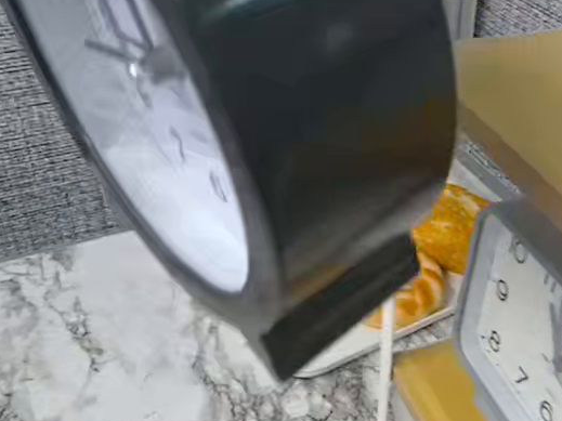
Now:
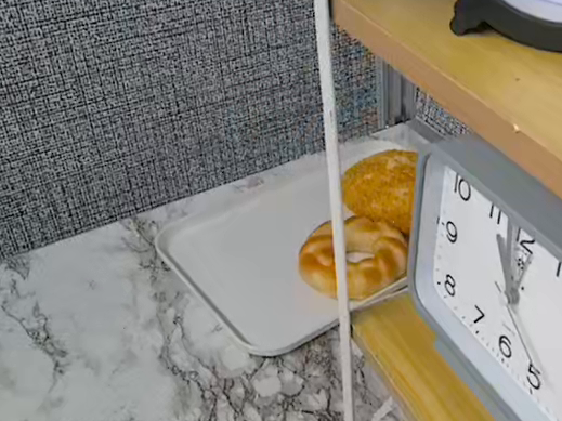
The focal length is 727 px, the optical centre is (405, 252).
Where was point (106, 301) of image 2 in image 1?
[145, 303]
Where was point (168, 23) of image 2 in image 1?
hidden
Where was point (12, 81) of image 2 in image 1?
hidden
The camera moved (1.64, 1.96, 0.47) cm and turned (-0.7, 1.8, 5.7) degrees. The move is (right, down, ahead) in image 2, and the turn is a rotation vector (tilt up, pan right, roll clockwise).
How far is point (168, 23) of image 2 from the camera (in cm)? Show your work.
Same point in image 1: hidden, so can't triangulate
Depth: about 80.1 cm
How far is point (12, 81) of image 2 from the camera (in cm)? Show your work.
Same point in image 1: hidden, so can't triangulate
Depth: about 73.7 cm
